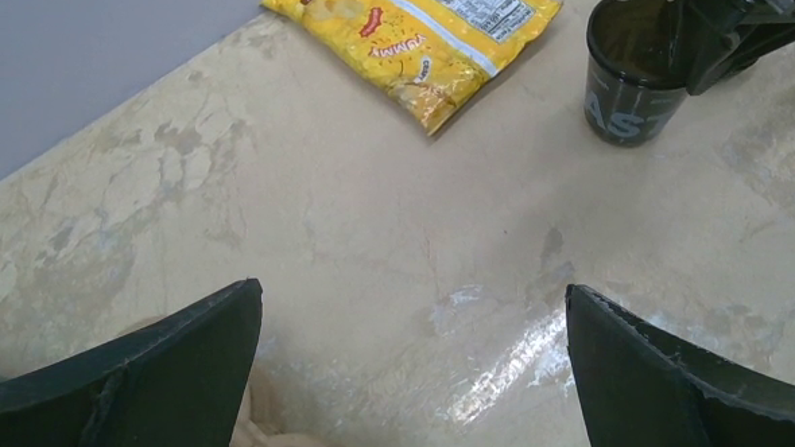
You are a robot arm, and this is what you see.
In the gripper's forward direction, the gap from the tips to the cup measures 20.8 centimetres.
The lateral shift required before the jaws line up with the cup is 14.0 centimetres to the right.
